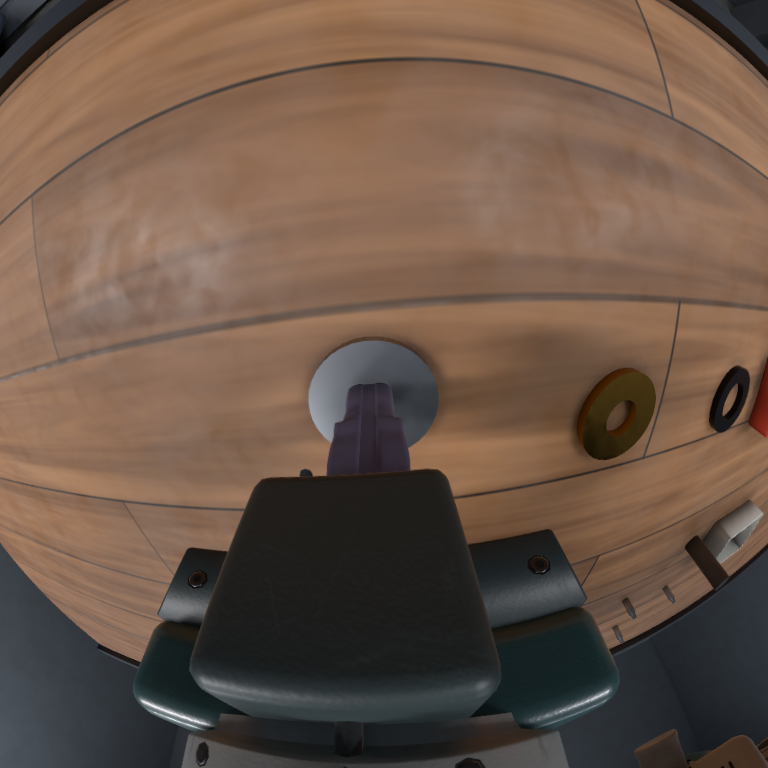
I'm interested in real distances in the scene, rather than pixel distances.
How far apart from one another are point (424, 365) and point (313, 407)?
61mm

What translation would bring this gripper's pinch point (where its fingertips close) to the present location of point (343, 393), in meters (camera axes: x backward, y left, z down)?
(0.002, 0.014, -0.003)

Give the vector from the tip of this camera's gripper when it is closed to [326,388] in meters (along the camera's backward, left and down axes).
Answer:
(0.003, 0.022, -0.005)

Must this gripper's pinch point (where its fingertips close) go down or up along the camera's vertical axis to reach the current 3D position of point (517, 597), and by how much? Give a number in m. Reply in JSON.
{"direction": "down", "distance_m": 0.030}

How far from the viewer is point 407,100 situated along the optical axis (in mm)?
115

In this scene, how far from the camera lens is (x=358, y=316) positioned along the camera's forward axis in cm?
15.9

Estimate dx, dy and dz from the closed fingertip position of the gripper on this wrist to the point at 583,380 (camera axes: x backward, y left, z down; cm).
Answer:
(-0.9, -13.0, -1.0)

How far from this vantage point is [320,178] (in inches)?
5.16

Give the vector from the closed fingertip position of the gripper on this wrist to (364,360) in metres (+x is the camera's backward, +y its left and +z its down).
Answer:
(0.008, 0.003, -0.019)

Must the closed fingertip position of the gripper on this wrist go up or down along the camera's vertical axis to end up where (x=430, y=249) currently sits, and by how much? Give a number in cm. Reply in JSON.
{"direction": "up", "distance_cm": 7.1}

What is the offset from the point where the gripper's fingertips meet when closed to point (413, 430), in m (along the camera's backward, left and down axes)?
(-0.009, -0.023, 0.018)

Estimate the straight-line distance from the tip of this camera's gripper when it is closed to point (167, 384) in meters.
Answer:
0.12

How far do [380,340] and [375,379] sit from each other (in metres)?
0.02

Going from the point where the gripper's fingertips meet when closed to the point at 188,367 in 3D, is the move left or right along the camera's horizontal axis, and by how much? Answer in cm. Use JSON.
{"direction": "left", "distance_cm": 10.5}

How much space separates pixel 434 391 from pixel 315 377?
61mm

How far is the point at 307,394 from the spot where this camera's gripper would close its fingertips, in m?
0.04

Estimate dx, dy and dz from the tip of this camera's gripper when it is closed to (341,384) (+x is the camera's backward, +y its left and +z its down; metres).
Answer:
(0.004, 0.014, -0.007)

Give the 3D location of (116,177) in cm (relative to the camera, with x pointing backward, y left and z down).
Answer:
(-11.7, 15.3, -11.8)

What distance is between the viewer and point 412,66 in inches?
4.20

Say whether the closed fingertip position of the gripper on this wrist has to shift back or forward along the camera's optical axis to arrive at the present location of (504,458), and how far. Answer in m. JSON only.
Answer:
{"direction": "forward", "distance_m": 0.029}
